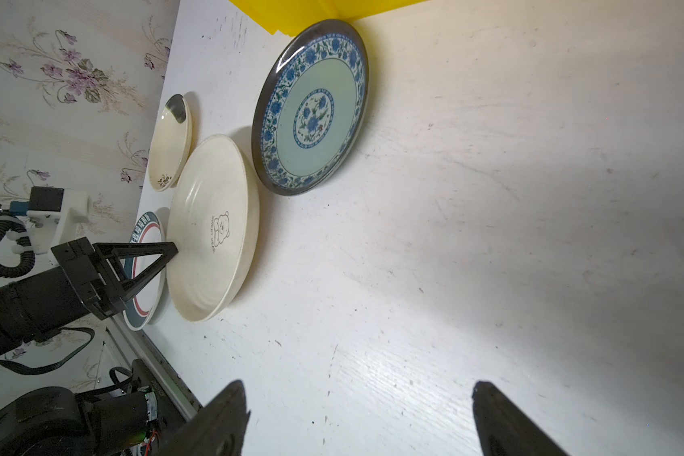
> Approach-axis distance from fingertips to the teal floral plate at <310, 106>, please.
9.0 in.
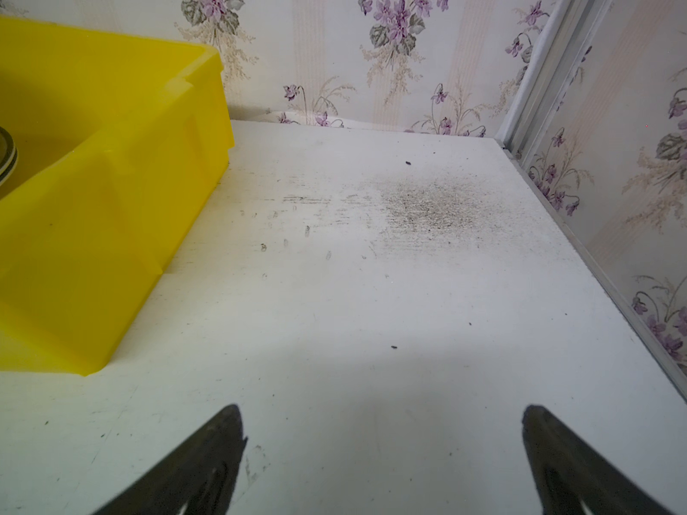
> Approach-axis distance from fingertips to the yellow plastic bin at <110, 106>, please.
9.3 in.
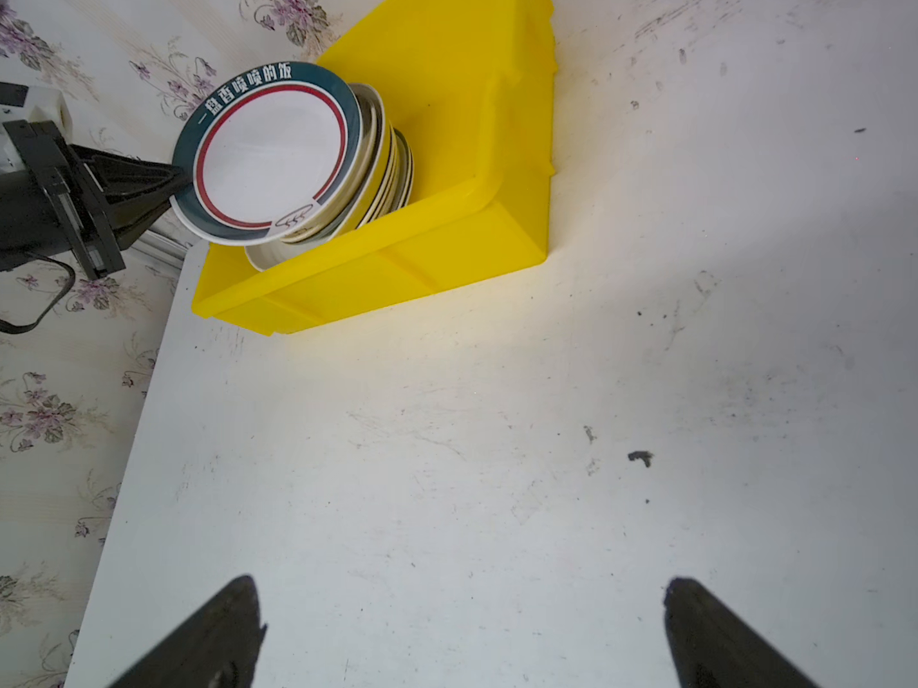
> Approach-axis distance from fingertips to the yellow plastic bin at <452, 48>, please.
16.1 in.
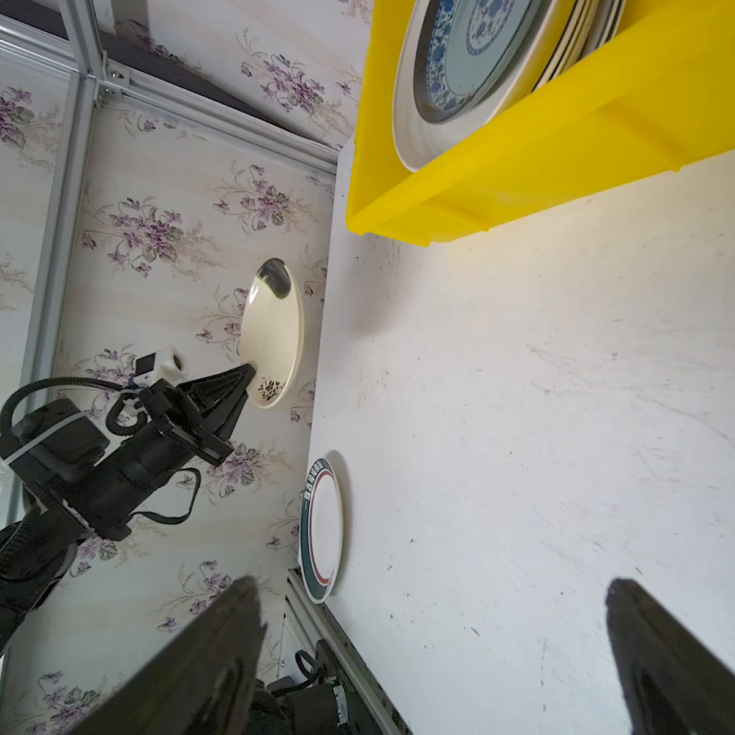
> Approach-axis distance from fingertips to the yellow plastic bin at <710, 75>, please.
4.1 in.
